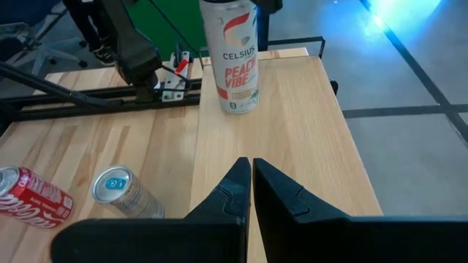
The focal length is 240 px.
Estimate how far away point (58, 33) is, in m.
2.60
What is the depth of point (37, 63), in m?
2.07
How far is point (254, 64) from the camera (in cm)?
29.8
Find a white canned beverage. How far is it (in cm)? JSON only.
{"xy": [229, 15], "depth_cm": 23.9}
